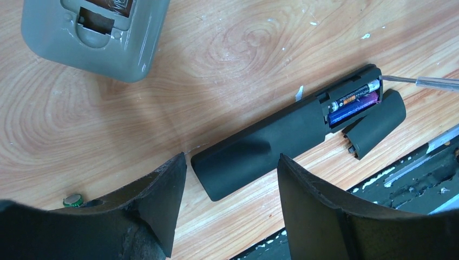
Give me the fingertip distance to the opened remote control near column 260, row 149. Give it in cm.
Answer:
The gap is 2.1 cm.
